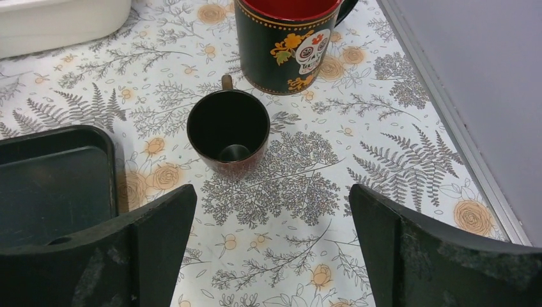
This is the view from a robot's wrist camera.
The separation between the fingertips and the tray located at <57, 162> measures 270mm.
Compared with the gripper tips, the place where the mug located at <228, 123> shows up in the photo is higher.
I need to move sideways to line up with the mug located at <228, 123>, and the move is 43mm left.
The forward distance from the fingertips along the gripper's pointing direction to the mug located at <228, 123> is 116mm.
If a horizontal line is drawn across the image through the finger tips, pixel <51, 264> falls below it.
